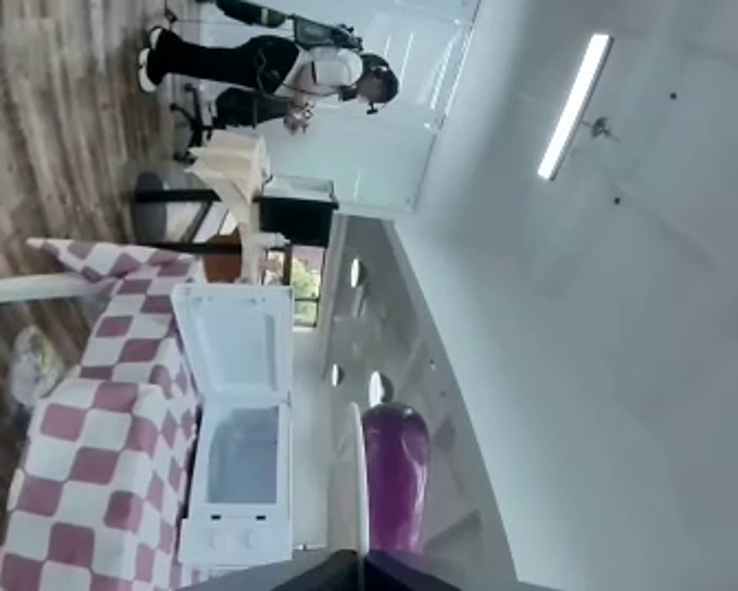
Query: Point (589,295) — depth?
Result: Approx. 3.01 meters
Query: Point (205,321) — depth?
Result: Approx. 0.66 meters
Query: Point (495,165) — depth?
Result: Approx. 3.79 meters
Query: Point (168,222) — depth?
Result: Approx. 2.46 meters
